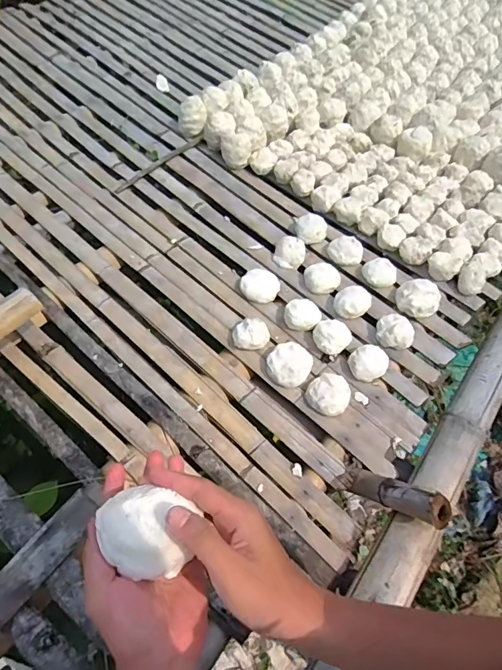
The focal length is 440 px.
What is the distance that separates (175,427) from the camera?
824 mm

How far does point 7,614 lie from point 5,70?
5.360 ft

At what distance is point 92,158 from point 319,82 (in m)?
0.760

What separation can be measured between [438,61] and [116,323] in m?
1.452

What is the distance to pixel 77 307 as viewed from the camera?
3.166 feet

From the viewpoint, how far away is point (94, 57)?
1.552m

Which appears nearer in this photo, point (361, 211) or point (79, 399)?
point (79, 399)

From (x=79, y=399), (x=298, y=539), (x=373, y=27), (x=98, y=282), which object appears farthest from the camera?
(x=373, y=27)

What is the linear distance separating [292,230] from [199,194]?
0.272 metres

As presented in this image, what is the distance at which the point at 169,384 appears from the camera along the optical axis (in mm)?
867

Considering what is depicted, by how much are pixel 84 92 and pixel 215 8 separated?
2.649 feet

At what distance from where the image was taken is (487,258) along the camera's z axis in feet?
3.400

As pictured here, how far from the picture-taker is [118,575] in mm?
345

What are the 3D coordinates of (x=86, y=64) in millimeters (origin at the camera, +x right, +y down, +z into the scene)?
(-573, -937, 1530)

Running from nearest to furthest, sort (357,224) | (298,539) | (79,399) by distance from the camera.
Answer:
(298,539) < (79,399) < (357,224)

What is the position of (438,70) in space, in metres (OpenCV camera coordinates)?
(0.639, -0.904, 1.505)

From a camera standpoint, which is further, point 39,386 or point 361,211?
point 361,211

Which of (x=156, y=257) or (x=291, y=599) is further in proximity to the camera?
(x=156, y=257)

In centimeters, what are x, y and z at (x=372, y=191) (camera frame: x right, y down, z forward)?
(31.9, -37.7, 115.7)

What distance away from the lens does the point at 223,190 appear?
120.4 centimetres

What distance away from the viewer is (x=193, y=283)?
101.9cm

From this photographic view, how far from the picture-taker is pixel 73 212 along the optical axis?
1.139 meters

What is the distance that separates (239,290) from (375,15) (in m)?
1.448
